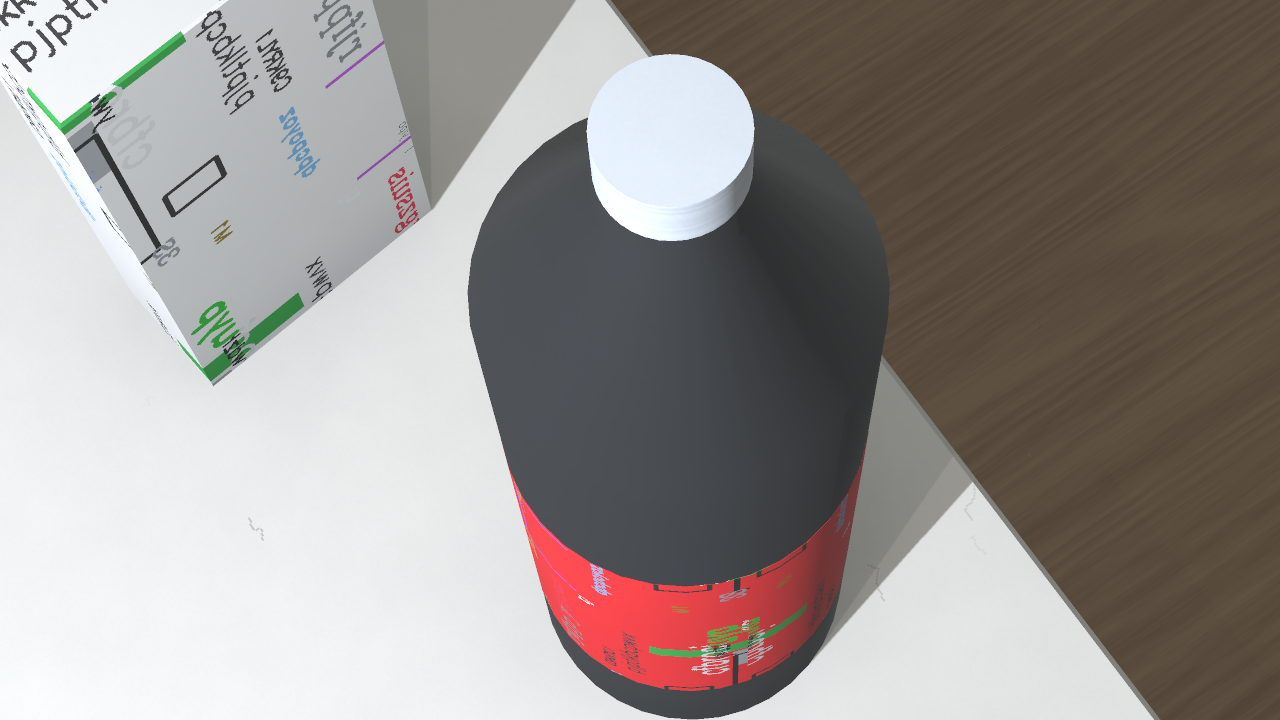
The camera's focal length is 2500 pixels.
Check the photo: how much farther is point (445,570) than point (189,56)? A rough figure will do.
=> Approximately 14 cm
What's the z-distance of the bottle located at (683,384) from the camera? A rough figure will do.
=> Approximately 49 cm
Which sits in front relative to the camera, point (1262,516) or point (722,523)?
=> Point (722,523)
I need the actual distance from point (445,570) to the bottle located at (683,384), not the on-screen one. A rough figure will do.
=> Approximately 27 cm
